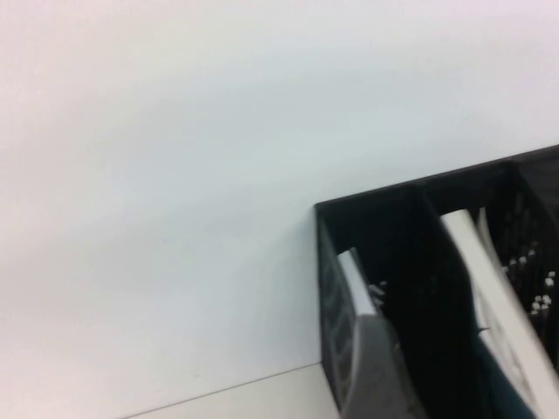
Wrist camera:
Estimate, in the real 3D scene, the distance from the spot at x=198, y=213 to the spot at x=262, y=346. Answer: 22.7 cm
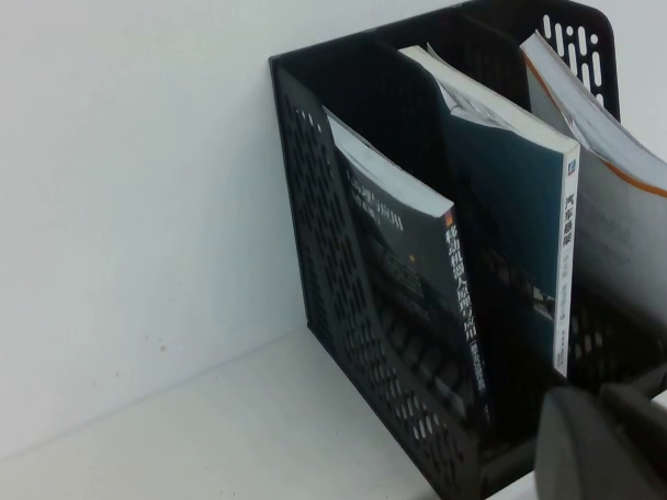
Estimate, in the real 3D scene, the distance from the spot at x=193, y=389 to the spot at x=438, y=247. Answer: 33.3 cm
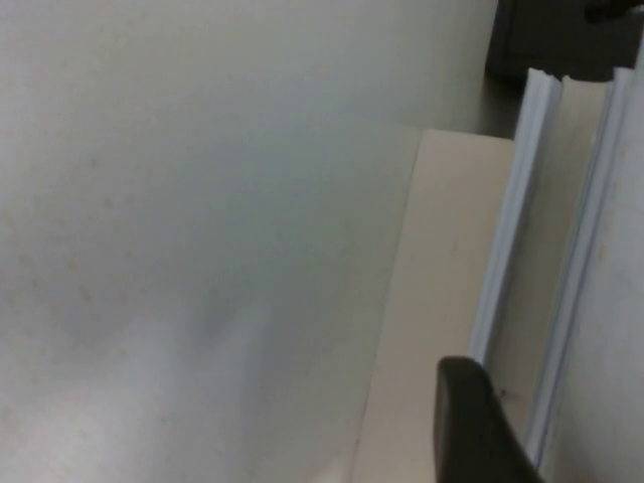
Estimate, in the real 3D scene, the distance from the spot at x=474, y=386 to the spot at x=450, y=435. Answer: 1.6 cm
